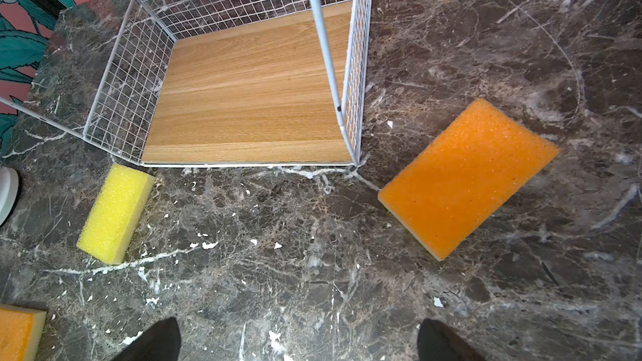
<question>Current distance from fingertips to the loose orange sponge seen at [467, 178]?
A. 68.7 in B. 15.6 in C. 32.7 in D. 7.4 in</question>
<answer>D.</answer>
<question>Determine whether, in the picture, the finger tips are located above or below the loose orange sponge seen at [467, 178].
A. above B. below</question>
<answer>B.</answer>
